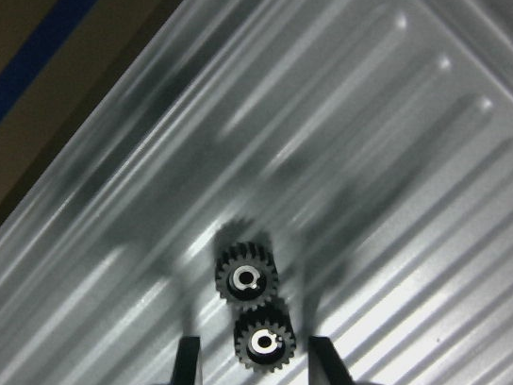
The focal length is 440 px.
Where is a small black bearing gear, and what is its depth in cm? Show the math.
Pixel: (245, 269)
Edges: (246, 242), (246, 309)
Span in the image = 309 - 242 = 67 px
Actual span ≈ 2.2 cm
Distance from the camera = focal length * actual span / span in the image = 440 * 2.2 / 67 = 14.4 cm
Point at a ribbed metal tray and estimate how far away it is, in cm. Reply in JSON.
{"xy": [336, 118], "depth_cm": 14.4}
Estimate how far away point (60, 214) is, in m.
0.156
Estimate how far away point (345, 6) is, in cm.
13.6
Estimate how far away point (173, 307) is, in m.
0.161
